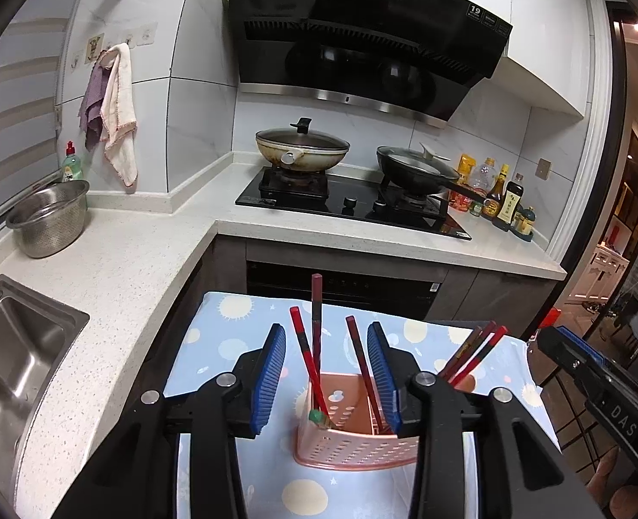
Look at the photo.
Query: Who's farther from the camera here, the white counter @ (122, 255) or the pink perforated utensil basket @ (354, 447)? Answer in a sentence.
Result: Checking the white counter @ (122, 255) against the pink perforated utensil basket @ (354, 447), the farther from the camera turns out to be the white counter.
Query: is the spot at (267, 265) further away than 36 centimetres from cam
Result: yes
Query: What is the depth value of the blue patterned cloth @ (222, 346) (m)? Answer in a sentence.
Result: Measured from the camera, the blue patterned cloth @ (222, 346) is 0.387 metres away.
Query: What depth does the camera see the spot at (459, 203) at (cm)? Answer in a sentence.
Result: Seen from the camera, the spot at (459, 203) lies at a depth of 103.4 centimetres.
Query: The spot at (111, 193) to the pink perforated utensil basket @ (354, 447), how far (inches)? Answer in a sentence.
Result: The spot at (111, 193) and the pink perforated utensil basket @ (354, 447) sit about 31.9 inches from each other.
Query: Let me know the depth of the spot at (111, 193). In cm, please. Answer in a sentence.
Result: Along the camera's viewing axis, the spot at (111, 193) is 56.5 centimetres out.
